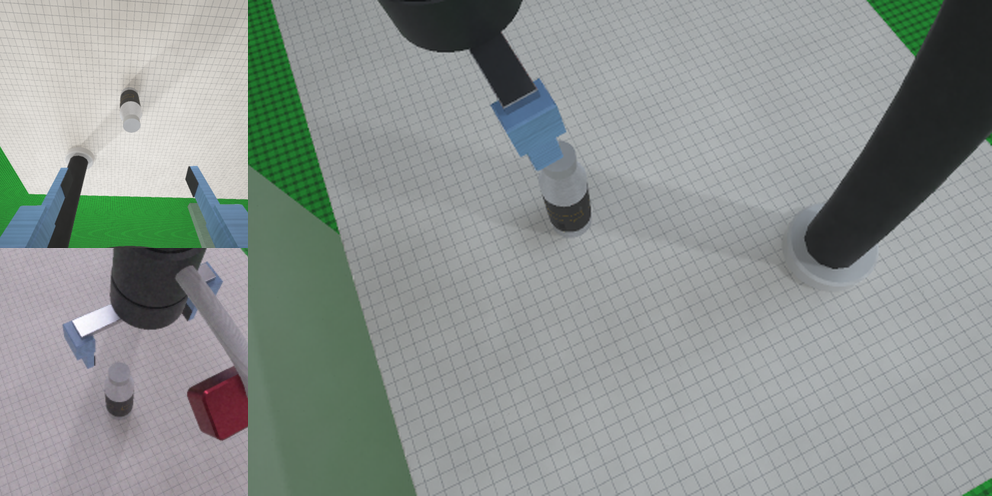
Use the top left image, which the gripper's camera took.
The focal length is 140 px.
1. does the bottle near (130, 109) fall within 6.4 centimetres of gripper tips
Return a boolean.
False
